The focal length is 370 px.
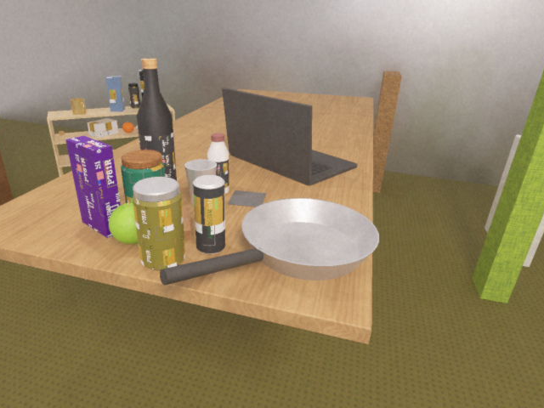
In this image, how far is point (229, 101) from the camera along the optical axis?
3.435ft

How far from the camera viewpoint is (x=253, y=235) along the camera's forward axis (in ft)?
2.293

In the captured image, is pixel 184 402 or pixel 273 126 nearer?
pixel 273 126

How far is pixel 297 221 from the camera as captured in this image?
0.776 meters

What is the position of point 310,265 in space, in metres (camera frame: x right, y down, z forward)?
(0.058, 0.092, 0.568)

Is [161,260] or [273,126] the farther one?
[273,126]

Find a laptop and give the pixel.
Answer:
(277, 137)

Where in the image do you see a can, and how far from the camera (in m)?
(209, 213), 0.619 m

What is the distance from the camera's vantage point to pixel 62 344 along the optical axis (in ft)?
4.815

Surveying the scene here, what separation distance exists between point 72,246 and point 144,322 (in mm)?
1066

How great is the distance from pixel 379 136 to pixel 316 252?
232.1 cm

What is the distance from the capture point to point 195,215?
633 mm

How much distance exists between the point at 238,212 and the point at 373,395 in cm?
97.0

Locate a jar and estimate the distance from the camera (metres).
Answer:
(159, 222), 0.564 metres

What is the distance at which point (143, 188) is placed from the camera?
0.562 m

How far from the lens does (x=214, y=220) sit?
62.7cm

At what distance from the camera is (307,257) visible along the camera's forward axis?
662 millimetres

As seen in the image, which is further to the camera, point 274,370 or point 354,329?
point 274,370

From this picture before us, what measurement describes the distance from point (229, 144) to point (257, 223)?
0.468 m

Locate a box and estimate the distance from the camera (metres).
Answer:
(94, 181), 0.644 metres

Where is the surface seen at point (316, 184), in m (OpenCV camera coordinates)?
(0.114, -0.051, 0.973)
